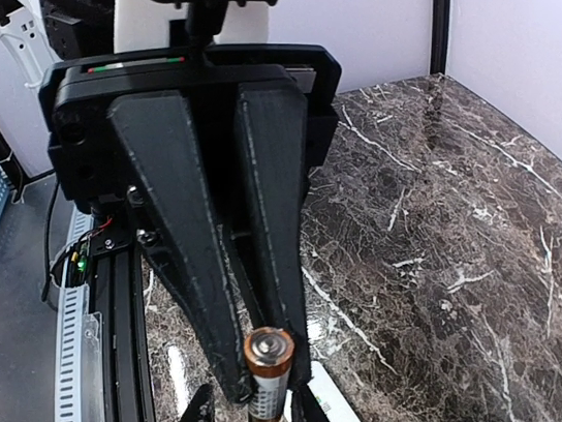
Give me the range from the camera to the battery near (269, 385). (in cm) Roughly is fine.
7 centimetres
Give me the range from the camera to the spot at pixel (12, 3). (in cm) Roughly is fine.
27 centimetres
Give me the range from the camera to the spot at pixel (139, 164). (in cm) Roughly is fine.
8 centimetres
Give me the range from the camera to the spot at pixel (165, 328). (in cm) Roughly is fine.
37 centimetres
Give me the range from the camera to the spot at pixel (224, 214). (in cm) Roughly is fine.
13 centimetres
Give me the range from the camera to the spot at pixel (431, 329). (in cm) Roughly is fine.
34 centimetres
